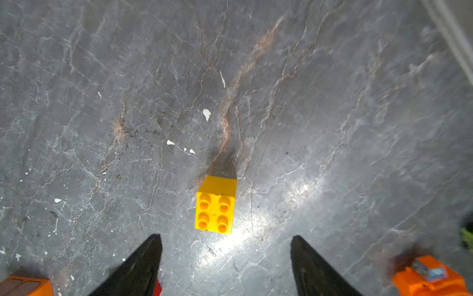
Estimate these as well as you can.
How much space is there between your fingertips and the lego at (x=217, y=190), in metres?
0.051
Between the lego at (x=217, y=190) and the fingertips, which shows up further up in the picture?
the lego at (x=217, y=190)
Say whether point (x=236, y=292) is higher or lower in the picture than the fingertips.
lower
